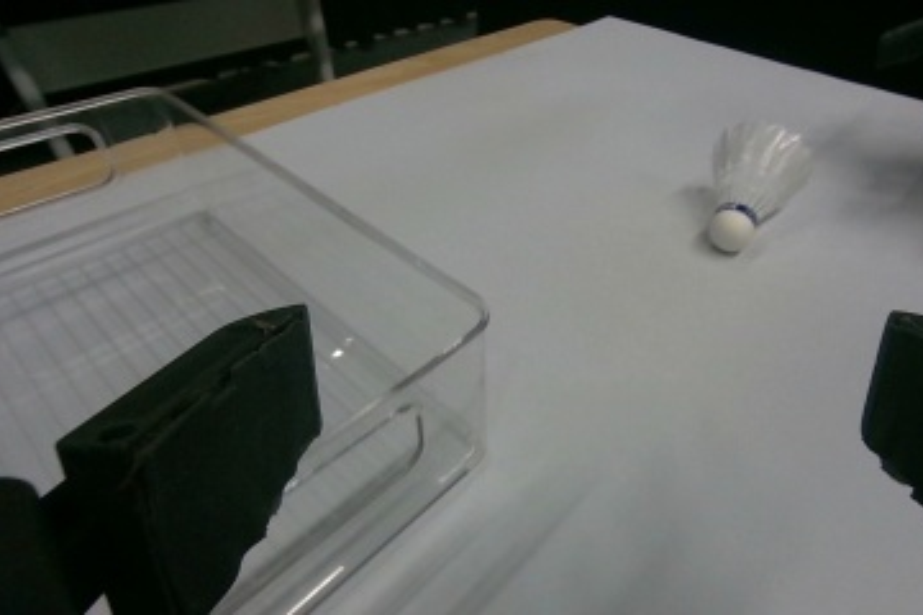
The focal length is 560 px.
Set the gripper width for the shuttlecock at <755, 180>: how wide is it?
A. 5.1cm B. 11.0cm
A
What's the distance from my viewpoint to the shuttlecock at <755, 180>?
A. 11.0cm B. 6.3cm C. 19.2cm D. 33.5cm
D
